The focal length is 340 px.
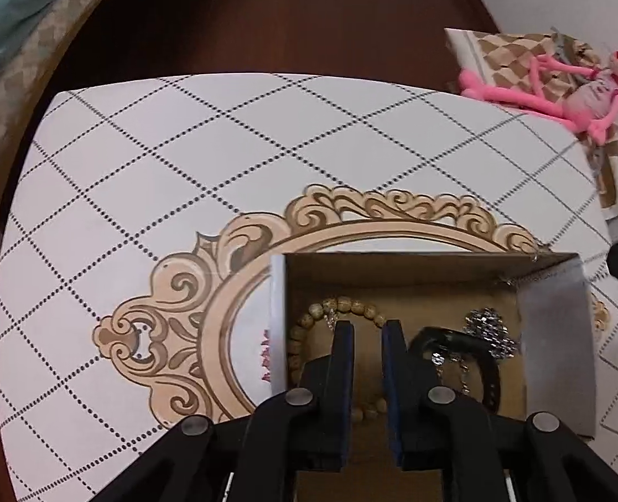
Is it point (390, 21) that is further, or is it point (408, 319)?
point (390, 21)

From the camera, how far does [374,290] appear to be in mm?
210

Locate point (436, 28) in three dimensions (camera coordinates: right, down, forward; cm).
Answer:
(42.1, -79.4, 95.4)

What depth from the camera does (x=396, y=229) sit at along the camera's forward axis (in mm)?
228

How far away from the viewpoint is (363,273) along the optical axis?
0.18 m

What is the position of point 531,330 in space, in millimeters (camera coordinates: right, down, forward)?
(156, 59, 199)

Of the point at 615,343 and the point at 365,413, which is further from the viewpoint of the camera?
the point at 615,343

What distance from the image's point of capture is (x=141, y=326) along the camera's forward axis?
19.6 cm

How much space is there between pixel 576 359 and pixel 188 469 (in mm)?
211

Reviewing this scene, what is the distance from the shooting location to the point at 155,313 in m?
0.20

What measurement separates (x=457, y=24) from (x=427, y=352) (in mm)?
1299

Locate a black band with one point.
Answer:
[488, 374]

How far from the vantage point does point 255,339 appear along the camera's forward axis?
201 mm

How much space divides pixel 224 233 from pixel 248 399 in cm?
10.5

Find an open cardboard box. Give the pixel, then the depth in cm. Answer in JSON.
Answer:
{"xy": [554, 336], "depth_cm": 17.5}

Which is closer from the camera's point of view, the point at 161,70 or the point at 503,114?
the point at 503,114

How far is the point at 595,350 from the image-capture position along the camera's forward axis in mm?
139

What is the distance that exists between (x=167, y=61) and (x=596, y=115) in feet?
3.58

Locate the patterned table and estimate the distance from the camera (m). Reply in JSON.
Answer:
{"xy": [194, 154], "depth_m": 0.232}

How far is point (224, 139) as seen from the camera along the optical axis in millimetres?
238

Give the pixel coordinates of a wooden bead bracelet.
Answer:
[350,308]
